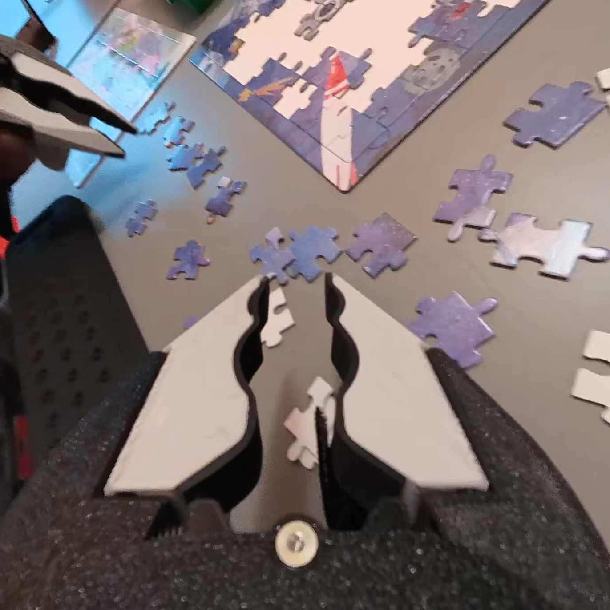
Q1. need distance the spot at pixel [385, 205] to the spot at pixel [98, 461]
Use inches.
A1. 7.4 in

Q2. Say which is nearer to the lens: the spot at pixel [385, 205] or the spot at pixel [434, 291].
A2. The spot at pixel [434, 291]

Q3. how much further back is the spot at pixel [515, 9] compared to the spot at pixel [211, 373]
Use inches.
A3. 5.0 in

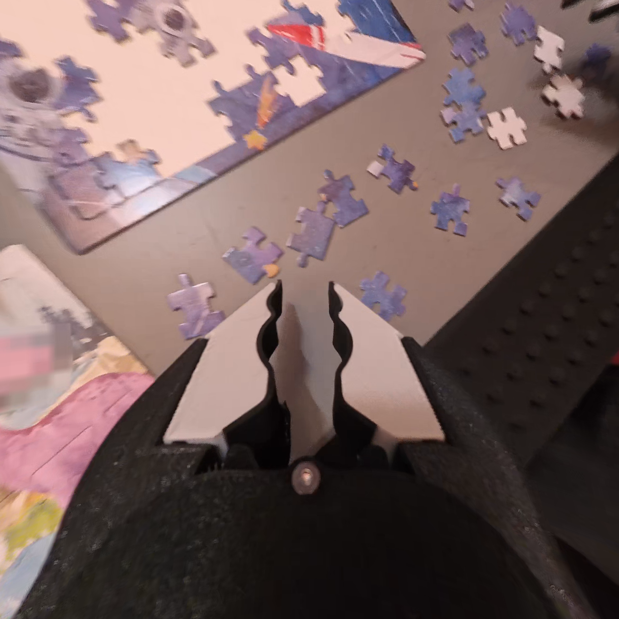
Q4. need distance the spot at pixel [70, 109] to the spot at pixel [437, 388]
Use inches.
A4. 10.0 in

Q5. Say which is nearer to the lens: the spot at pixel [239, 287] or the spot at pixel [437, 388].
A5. The spot at pixel [437, 388]

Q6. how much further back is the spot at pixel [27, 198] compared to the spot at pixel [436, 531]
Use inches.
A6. 4.3 in

